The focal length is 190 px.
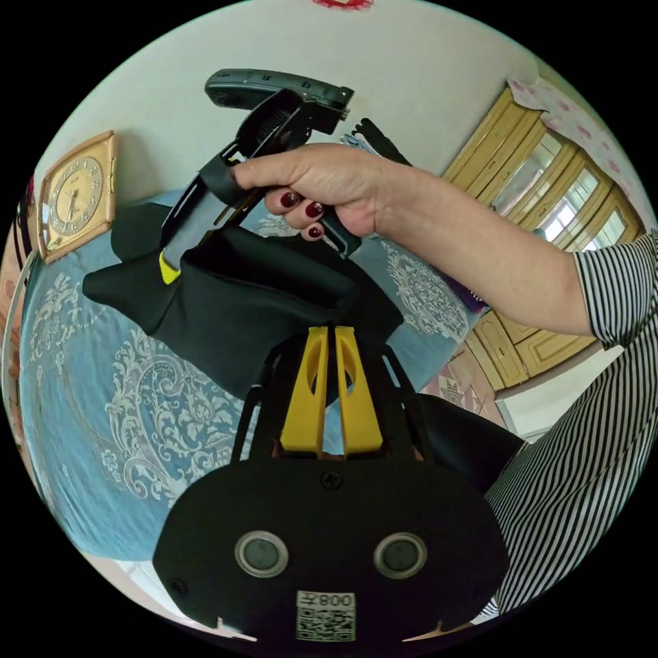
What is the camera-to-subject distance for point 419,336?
2.141 ft

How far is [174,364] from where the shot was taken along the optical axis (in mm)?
354

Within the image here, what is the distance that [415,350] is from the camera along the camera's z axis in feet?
2.03

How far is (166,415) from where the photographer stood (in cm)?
29.9

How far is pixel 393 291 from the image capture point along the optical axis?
70.9cm

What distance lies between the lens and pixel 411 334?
2.112 feet

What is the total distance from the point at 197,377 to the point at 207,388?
0.04 metres

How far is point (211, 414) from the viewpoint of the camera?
0.34m

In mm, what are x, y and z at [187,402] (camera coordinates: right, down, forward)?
(-314, 149, 333)

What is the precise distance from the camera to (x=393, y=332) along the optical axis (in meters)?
0.61

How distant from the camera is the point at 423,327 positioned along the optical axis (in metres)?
0.68

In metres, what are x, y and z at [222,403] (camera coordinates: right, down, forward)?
(-0.239, 0.150, 0.365)

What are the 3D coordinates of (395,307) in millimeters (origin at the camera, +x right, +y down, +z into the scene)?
(214, -91, 626)
